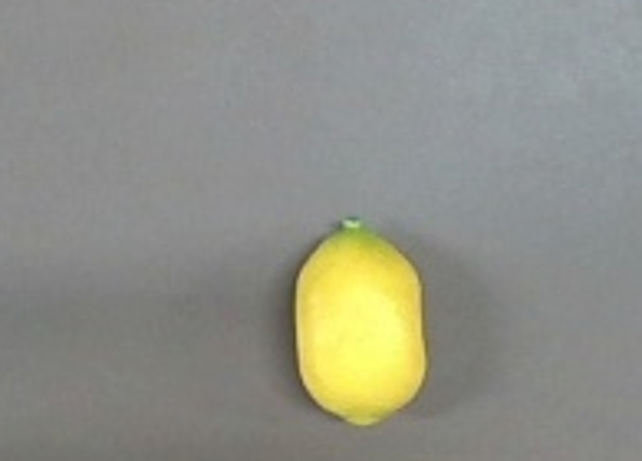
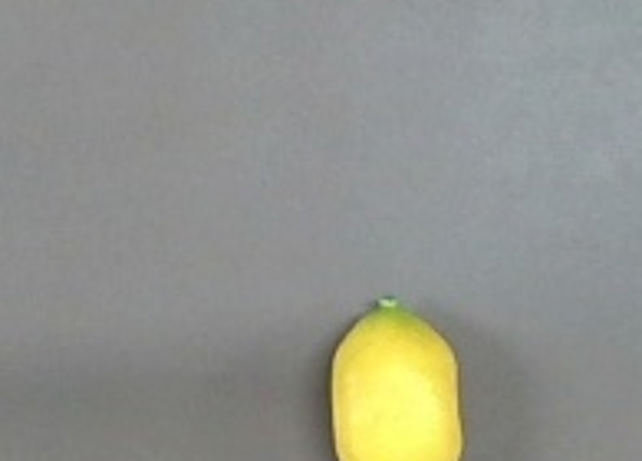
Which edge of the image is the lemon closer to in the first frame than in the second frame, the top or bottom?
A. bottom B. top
B.
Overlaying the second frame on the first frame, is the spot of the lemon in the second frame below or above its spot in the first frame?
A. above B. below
B.
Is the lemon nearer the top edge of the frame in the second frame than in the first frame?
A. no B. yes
A.
